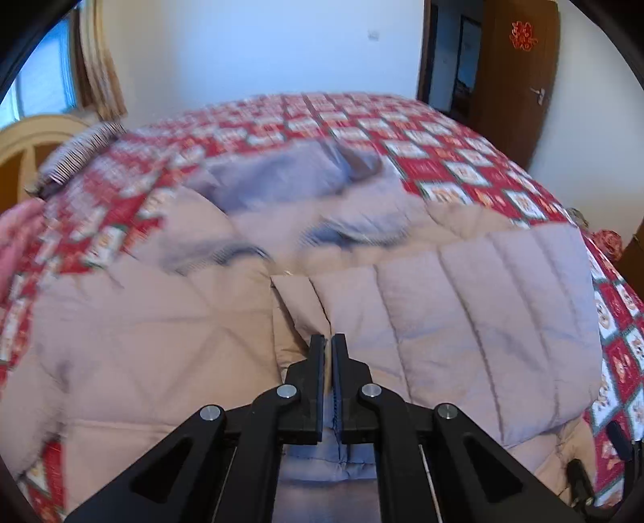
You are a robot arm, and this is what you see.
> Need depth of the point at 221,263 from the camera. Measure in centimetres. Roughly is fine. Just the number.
23
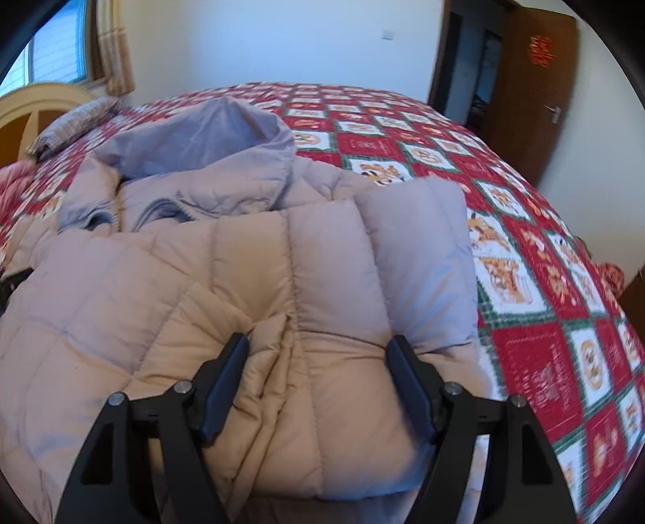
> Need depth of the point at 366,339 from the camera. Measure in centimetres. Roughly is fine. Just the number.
11
